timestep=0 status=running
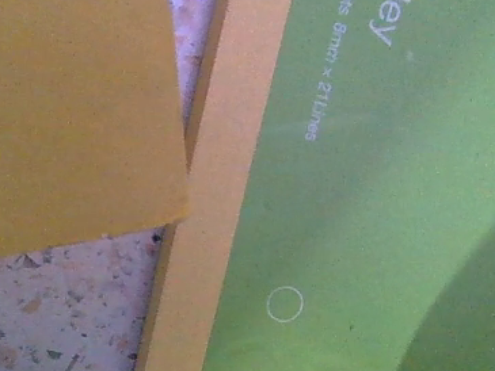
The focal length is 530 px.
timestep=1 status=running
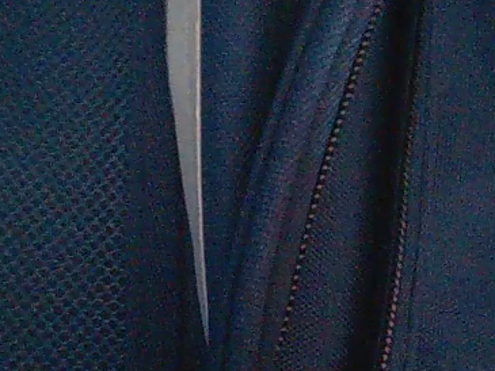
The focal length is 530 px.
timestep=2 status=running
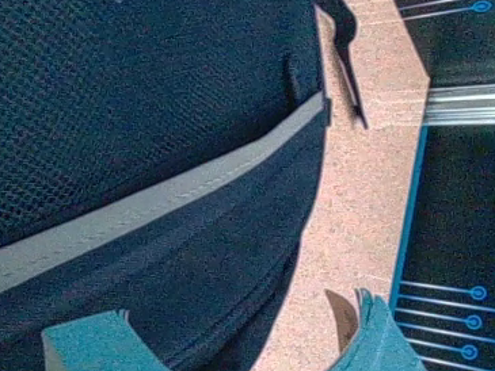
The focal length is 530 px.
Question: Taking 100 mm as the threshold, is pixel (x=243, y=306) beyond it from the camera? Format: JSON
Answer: {"result": true}

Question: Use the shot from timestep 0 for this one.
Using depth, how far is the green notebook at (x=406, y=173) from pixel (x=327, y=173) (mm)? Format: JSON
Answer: {"result_mm": 14}

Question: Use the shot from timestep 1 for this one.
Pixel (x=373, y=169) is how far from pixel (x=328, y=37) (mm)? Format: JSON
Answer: {"result_mm": 40}

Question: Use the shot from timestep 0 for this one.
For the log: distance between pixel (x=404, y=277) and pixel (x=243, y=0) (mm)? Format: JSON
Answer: {"result_mm": 55}

